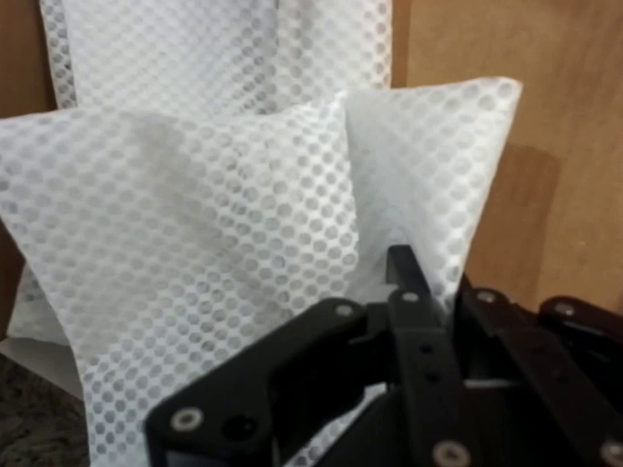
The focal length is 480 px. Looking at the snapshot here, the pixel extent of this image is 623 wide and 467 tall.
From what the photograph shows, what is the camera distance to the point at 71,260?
0.548 ft

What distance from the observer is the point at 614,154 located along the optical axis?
0.168 meters

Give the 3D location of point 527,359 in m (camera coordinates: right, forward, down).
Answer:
(0.043, 0.093, 0.025)

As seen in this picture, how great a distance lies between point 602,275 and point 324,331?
129mm

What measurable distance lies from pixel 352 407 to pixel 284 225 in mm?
71

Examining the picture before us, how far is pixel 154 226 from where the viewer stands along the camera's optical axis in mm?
171

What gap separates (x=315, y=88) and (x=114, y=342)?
122 mm

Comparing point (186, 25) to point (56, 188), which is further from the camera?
point (186, 25)

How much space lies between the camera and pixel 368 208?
17.0 cm

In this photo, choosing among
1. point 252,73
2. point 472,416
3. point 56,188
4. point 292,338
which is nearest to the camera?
point 472,416

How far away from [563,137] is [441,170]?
6.9cm

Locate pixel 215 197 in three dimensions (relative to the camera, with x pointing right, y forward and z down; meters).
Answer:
(-0.034, 0.170, -0.013)

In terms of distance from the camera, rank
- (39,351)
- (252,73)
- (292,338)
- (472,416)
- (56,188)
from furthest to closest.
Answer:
(39,351) > (252,73) > (56,188) > (292,338) > (472,416)

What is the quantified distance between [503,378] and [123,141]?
0.134 m

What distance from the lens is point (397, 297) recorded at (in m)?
0.127

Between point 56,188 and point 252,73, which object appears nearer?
point 56,188

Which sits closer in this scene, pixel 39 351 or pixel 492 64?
pixel 492 64

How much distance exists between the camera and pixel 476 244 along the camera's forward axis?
0.647ft

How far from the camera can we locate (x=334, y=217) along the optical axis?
175 millimetres

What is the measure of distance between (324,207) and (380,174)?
0.082ft

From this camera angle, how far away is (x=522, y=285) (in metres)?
0.193

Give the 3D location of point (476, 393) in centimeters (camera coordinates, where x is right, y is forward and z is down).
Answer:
(3.3, 9.2, 3.2)

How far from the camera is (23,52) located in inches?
9.44
